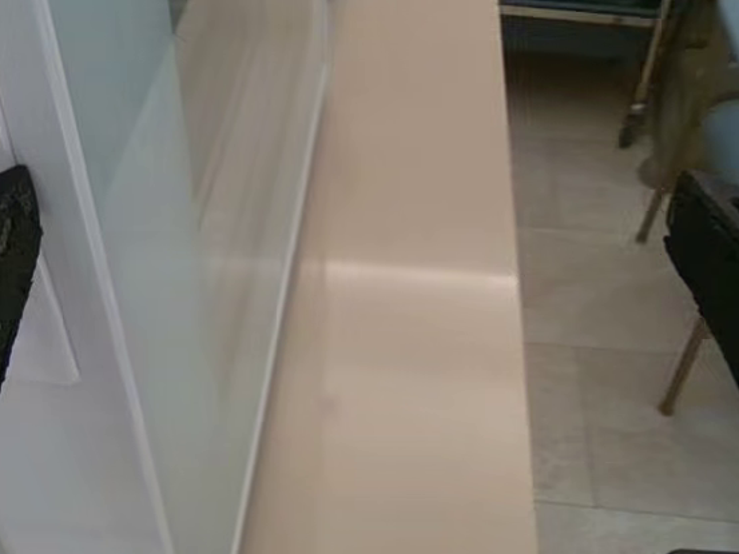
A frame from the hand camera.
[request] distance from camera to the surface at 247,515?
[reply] 32.2 cm, roughly.
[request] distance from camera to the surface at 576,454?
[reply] 155.7 cm, roughly.
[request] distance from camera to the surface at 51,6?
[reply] 9.6 cm, roughly.
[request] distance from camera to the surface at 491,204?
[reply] 46.7 cm, roughly.
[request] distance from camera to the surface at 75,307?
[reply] 12.3 cm, roughly.
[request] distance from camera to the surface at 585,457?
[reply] 156.0 cm, roughly.
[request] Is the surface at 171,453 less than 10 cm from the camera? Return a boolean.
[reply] false
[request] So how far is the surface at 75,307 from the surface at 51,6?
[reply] My estimate is 4.5 cm.
